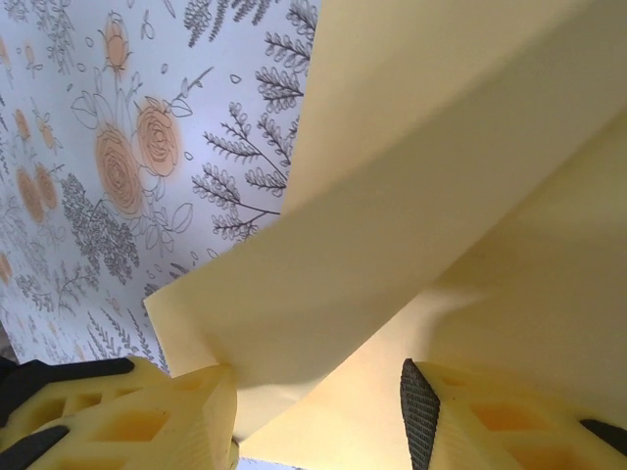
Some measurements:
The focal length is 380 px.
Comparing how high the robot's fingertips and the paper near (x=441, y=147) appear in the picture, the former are lower.
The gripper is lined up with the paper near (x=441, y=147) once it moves 2.4 centimeters right and 5.5 centimeters up.
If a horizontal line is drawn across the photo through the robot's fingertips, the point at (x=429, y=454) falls below it.
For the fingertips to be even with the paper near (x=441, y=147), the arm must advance 0.8 centimeters.
